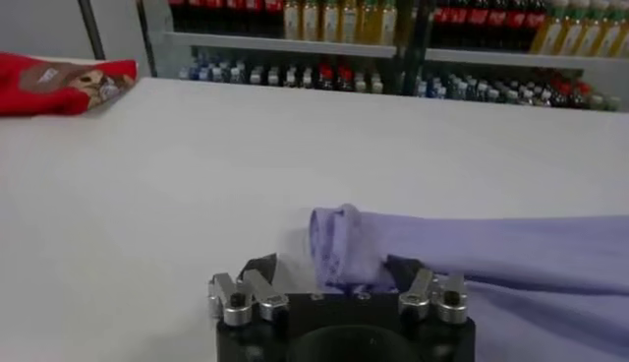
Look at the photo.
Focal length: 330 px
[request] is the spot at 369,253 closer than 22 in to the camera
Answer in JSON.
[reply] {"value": true}
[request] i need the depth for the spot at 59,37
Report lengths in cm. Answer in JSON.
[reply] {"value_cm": 182.3}
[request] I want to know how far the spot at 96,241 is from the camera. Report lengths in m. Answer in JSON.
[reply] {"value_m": 0.241}
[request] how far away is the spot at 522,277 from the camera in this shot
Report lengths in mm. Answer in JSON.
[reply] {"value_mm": 231}
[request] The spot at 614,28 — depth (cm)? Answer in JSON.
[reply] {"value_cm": 118.7}
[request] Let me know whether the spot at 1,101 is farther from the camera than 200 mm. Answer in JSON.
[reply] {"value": true}
